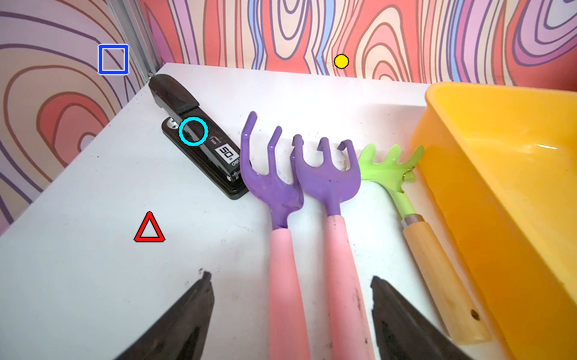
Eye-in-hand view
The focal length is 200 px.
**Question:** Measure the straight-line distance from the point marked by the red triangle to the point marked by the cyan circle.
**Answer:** 9.0 centimeters

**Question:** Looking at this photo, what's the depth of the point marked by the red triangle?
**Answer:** 18.2 centimeters

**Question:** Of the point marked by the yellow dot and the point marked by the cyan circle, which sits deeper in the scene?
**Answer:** the point marked by the yellow dot

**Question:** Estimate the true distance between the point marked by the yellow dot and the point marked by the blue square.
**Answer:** 40.5 centimeters

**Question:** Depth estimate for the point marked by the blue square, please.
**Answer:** 33.4 centimeters

